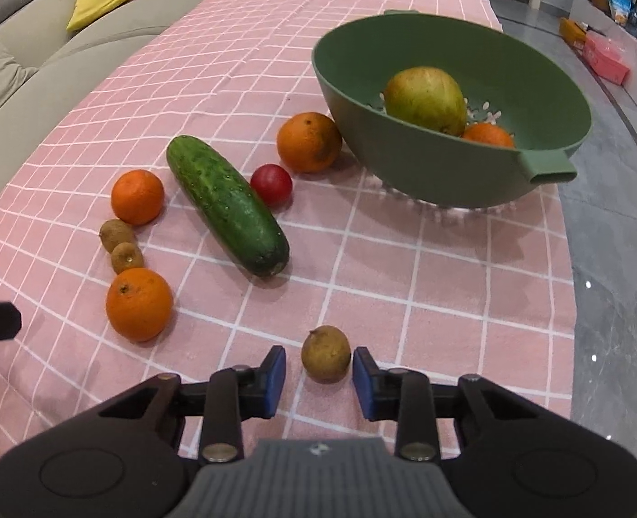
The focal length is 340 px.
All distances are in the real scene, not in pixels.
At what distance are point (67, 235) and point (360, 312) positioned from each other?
26.8 centimetres

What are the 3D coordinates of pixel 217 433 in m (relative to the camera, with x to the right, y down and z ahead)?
(-0.022, 0.037, 0.063)

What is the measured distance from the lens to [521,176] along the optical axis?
0.508 ft

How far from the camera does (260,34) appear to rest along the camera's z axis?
415mm

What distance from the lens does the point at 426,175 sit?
0.582ft

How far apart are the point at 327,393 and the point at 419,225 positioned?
0.398 feet

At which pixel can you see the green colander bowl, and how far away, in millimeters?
(416, 168), 177 millimeters

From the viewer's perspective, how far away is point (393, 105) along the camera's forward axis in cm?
22.5

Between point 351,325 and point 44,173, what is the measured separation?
0.416 meters

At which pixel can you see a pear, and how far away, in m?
[426,100], 0.206 m

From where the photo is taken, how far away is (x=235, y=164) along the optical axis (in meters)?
0.262

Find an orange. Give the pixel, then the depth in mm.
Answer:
(488, 135), 201 mm

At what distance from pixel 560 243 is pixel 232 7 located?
696 mm

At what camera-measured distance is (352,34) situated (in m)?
0.231

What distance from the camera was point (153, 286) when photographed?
0.180 m

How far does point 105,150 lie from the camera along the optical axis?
308 millimetres

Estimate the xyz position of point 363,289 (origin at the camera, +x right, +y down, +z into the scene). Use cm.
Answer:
(2.6, 1.8, 19.7)

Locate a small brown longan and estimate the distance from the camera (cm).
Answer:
(326, 354), 14.0 cm

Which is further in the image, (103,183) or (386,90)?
(103,183)

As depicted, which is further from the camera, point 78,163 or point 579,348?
point 579,348

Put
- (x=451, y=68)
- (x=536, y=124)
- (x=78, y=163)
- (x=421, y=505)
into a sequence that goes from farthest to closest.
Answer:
(x=78, y=163) > (x=451, y=68) > (x=536, y=124) > (x=421, y=505)
